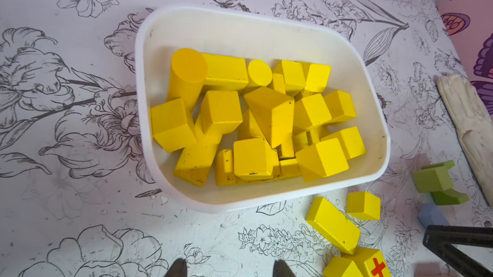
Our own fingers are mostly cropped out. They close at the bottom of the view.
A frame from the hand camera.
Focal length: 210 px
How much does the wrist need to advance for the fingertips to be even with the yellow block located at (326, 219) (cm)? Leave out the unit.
11.3
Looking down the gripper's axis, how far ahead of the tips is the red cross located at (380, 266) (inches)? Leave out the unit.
3.4
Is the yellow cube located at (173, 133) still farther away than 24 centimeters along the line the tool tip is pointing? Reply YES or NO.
NO.
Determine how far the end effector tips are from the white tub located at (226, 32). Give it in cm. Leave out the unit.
19.5
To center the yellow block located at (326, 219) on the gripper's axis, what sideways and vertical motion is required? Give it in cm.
right 10.4 / down 7.8
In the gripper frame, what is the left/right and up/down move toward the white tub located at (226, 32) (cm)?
left 0.5 / up 9.3
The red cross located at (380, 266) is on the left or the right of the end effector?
right
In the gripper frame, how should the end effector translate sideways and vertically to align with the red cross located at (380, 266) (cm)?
right 15.8 / down 11.3
